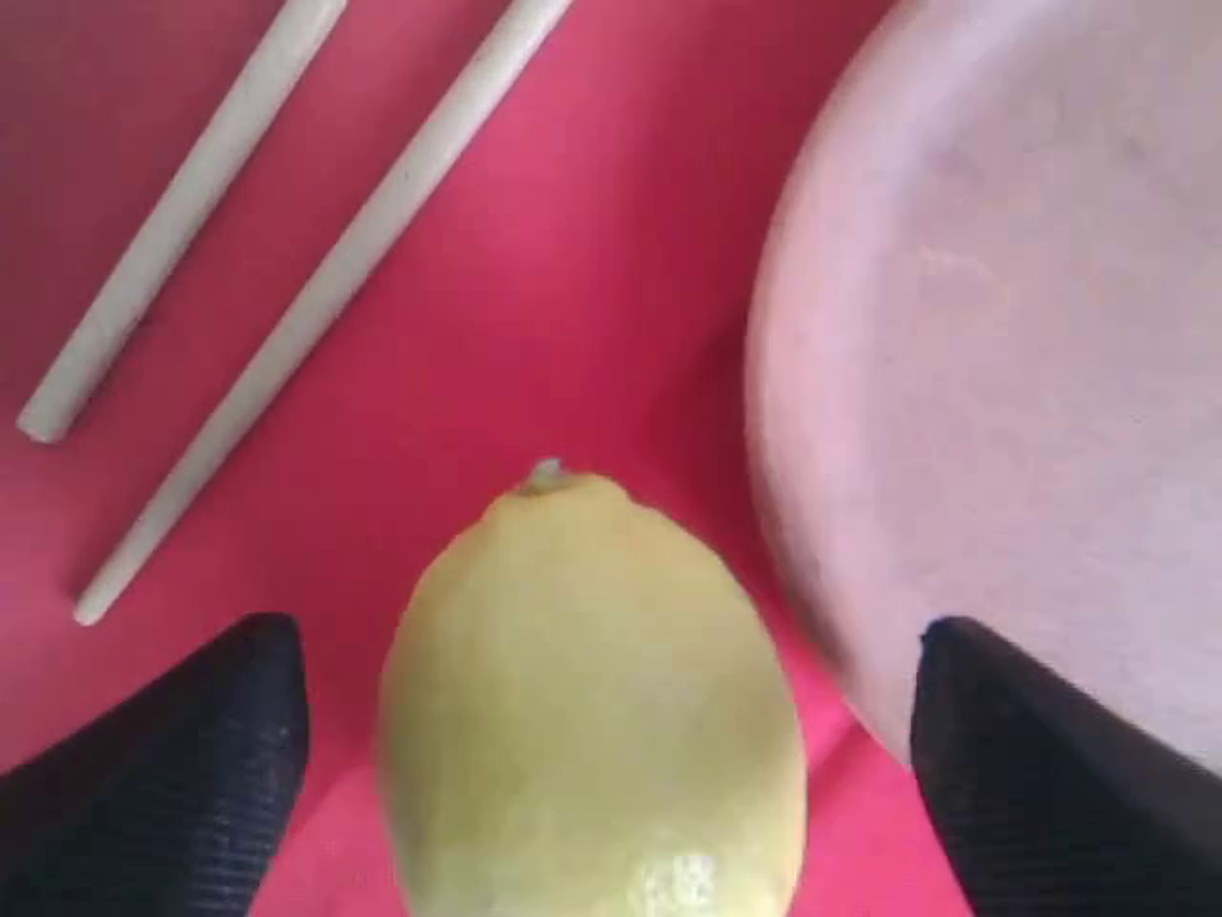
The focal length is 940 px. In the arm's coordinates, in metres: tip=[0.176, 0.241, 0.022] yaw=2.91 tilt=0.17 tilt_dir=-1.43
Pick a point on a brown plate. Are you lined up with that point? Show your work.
Brown plate: pixel (1012, 344)
Where the gripper would land: (619, 686)
Gap right in the picture ≈ 0.055 m
Gap up in the picture ≈ 0.042 m
Picture right, in the arm's axes = (cos(yaw), sin(yaw)) = (cos(2.91), sin(2.91)) = (-0.973, 0.230)
Picture up, in the arm's axes = (-sin(yaw), cos(yaw)) = (-0.230, -0.973)
Move = gap right × picture right + gap up × picture up = 0.055 × (-0.973, 0.230) + 0.042 × (-0.230, -0.973) = (-0.063, -0.028) m
Target = tip + move = (0.176, 0.241) + (-0.063, -0.028) = (0.113, 0.213) m
Length of the move = √((-0.063)² + (-0.028)²) = 0.069 m
Lined up (within 0.02 m)? 0.069 ≥ 0.02, so no
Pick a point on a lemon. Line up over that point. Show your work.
Lemon: pixel (592, 707)
Where the gripper would land: (619, 686)
Gap right in the picture ≈ -0.003 m
Gap up in the picture ≈ 0.005 m, ignoring height (the point only appears below the landing spot because of the viewpoint)
Picture right, in the arm's axes = (cos(yaw), sin(yaw)) = (cos(2.91), sin(2.91)) = (-0.973, 0.230)
Picture up, in the arm's axes = (-sin(yaw), cos(yaw)) = (-0.230, -0.973)
Move = gap right × picture right + gap up × picture up = -0.003 × (-0.973, 0.230) + 0.005 × (-0.230, -0.973) = (0.002, -0.006) m
Target = tip + move = (0.176, 0.241) + (0.002, -0.006) = (0.178, 0.235) m
Length of the move = √(0.002² + (-0.006)²) = 0.006 m
Lined up already (within 0.02 m)? 0.006 < 0.02, so yes
